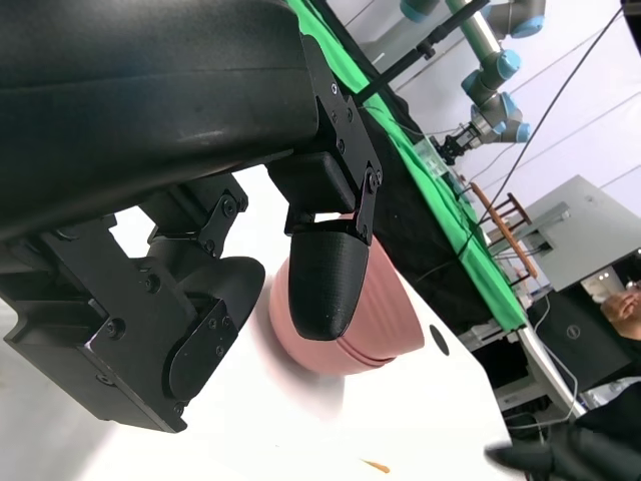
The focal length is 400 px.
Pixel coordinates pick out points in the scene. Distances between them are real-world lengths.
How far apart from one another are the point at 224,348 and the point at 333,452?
222mm

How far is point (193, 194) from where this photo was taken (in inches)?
4.90

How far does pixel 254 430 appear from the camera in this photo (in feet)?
0.803

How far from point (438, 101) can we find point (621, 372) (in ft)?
4.730

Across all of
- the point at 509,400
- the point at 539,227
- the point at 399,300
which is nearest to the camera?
the point at 399,300

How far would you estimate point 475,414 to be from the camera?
59.5 centimetres

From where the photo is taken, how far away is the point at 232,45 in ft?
0.247

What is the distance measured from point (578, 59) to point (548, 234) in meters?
1.020

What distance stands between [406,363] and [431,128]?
1.846 m

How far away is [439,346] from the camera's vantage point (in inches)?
25.51

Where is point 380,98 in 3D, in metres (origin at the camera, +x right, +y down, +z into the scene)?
(0.152, -0.399, 1.115)

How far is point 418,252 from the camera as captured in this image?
3.452 feet

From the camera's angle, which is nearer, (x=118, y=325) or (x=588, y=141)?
(x=118, y=325)

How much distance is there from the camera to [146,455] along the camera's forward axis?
0.605ft

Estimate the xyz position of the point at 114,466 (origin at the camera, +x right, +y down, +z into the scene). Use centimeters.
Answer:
(-9.2, 9.8, 17.1)

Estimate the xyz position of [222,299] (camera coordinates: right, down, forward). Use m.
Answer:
(-0.029, 0.017, 0.112)

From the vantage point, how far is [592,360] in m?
1.432

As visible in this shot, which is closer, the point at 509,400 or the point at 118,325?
the point at 118,325

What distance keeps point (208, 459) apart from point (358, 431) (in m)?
0.158

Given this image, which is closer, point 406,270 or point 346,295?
point 346,295

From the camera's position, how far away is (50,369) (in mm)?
83

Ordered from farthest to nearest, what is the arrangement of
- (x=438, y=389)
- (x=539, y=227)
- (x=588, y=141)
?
(x=588, y=141) > (x=539, y=227) > (x=438, y=389)

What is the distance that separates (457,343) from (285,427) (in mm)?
559
